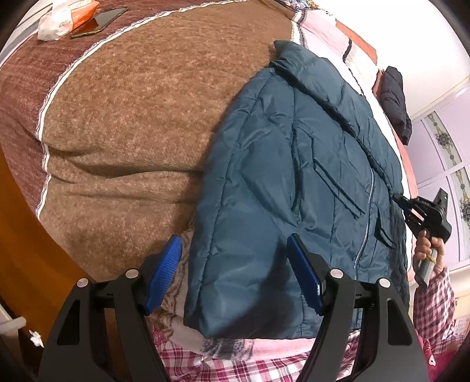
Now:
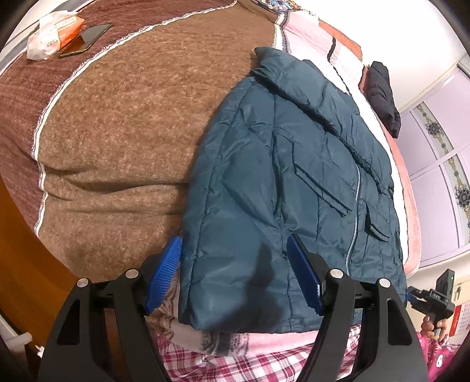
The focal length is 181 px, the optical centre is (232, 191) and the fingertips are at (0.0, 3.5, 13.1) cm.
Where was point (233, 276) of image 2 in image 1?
[249, 277]
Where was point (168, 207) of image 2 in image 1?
[178, 195]
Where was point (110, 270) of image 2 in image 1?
[111, 259]
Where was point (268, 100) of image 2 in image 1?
[288, 93]
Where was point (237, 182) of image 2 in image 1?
[257, 173]
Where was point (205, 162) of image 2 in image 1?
[223, 148]
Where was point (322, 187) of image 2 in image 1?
[339, 187]
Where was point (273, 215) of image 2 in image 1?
[291, 212]
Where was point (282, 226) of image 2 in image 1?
[300, 224]
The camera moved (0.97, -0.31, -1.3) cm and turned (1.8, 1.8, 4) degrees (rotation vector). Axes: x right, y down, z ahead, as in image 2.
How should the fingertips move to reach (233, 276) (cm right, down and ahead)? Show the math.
Same point in image 1: (249, 277)
Lens distortion: too large to triangulate
Depth ≈ 10.4 cm
Right of the camera ≈ 0.0 cm
Down from the camera ≈ 5.3 cm
From the fingertips = (right, down, depth) − fingertips = (0.0, 5.3, 10.4) − (0.0, 3.5, 13.1) = (0.0, 1.8, -2.7) cm
Would the fingertips close on that exact spot? maybe
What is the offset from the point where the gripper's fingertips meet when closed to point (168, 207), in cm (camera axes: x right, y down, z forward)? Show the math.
Same point in image 1: (178, 195)
Lens distortion: small
Without the rotation = (178, 195) rotated by (-1.8, -1.8, -4) degrees = (172, 205)
Disparity in x = 172 − 168 = 4 px, too small to triangulate
Depth ≈ 17.9 cm
Right of the camera ≈ -6.7 cm
Down from the camera ≈ 1.6 cm
From the fingertips = (right, down, depth) − fingertips = (-6.7, 1.6, 17.9) − (0.0, 3.5, 13.1) = (-6.7, -1.9, 4.8) cm
Would the fingertips close on that exact spot? no
